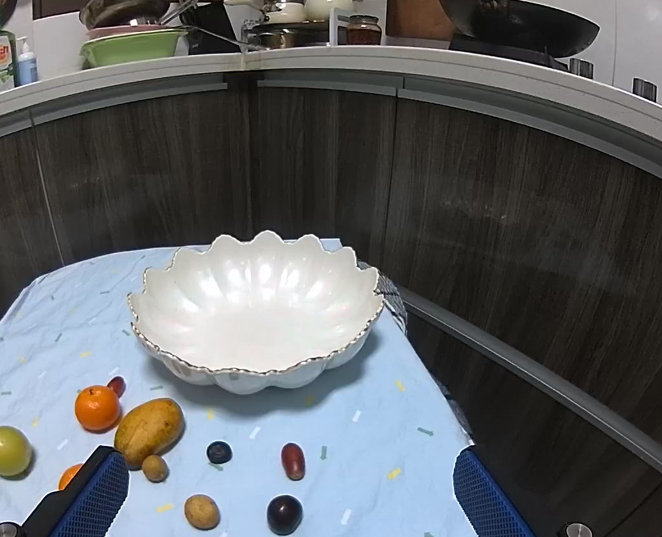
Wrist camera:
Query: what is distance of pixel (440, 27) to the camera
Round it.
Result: 94cm
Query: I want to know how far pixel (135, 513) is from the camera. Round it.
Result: 24cm
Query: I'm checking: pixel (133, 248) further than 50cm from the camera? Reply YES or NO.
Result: YES
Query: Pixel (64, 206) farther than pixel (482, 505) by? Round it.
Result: 51cm
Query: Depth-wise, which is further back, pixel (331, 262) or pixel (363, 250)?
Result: pixel (363, 250)
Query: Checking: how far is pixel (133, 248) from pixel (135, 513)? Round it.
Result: 60cm
